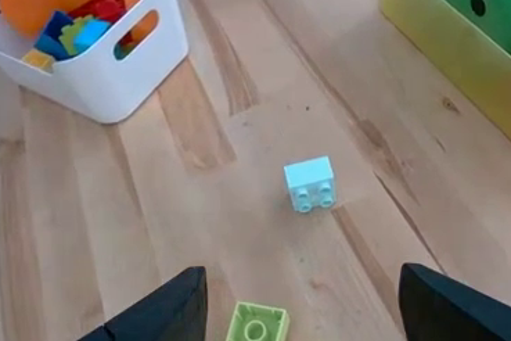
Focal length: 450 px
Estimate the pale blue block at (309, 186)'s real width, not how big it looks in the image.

3.2 centimetres

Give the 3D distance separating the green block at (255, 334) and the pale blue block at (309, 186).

10.5 centimetres

